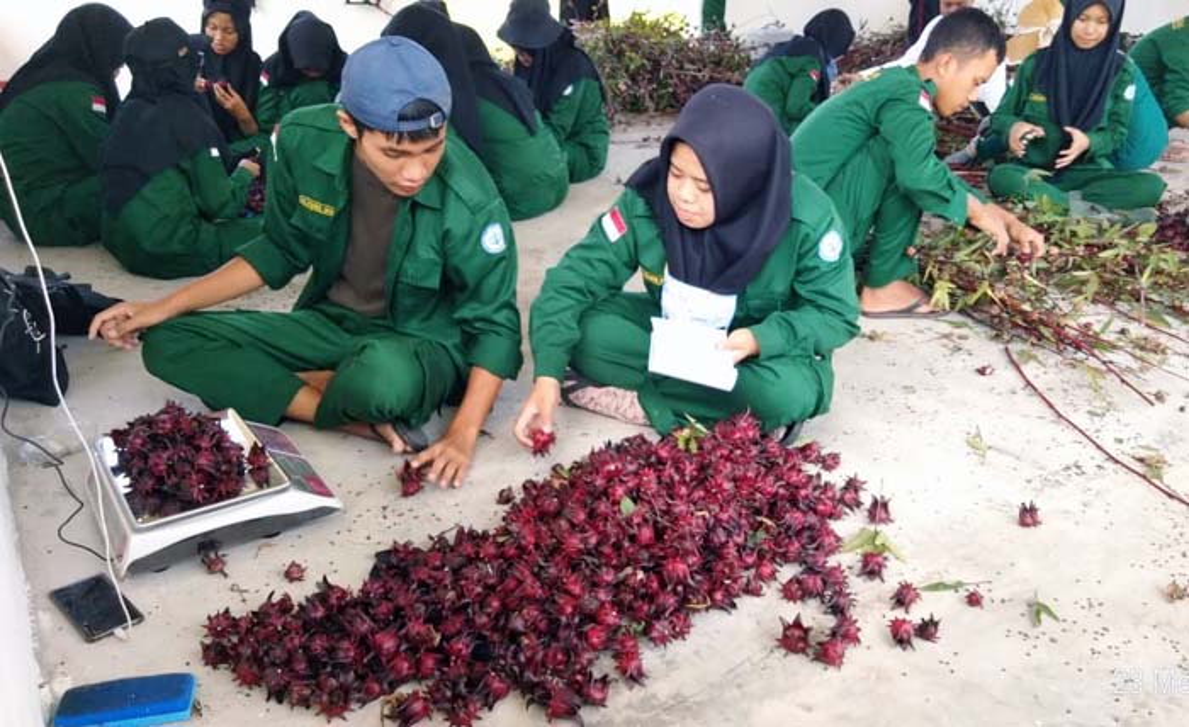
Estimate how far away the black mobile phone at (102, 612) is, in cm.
223.4
